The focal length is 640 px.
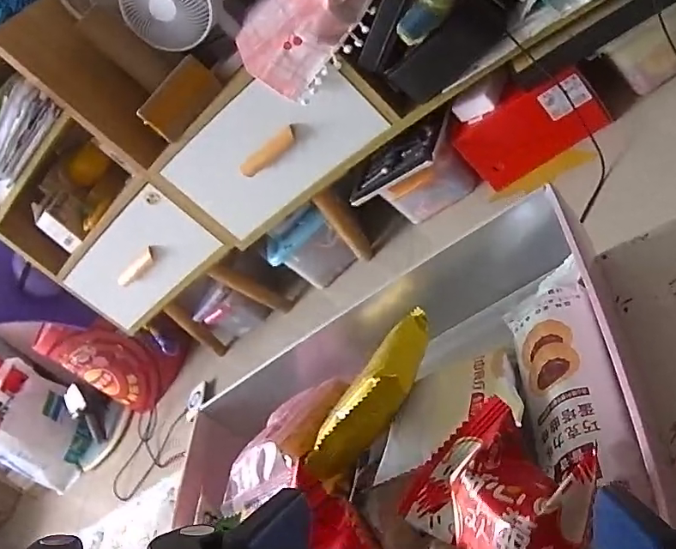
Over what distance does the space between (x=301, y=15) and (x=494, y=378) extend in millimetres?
757

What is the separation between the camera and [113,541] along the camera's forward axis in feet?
1.549

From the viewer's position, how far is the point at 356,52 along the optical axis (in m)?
0.887

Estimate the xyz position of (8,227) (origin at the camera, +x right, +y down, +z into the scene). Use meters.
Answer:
(-0.689, -0.111, 1.205)

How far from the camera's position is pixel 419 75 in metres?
0.879

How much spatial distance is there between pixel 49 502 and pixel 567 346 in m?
2.082

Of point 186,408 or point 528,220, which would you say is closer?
point 528,220

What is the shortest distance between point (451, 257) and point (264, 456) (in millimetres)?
126

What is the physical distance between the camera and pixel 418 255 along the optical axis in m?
1.064

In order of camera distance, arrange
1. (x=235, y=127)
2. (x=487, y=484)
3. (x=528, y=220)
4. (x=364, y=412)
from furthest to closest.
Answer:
1. (x=235, y=127)
2. (x=528, y=220)
3. (x=364, y=412)
4. (x=487, y=484)

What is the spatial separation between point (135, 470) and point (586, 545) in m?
1.444

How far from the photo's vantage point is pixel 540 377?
0.739ft

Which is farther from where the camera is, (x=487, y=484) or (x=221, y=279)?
(x=221, y=279)

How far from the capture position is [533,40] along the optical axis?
813 mm

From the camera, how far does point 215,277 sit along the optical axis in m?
1.238

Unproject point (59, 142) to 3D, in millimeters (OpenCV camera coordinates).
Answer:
(-574, -275, 1205)

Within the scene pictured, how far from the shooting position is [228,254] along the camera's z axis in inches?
48.42

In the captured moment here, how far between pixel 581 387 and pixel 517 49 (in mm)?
728

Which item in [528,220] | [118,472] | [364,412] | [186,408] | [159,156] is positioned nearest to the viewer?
[364,412]

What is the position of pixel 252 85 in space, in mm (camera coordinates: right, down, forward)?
(-135, -284, 935)

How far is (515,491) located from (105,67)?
3.680 ft

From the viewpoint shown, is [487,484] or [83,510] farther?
[83,510]

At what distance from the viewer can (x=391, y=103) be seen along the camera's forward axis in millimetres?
939
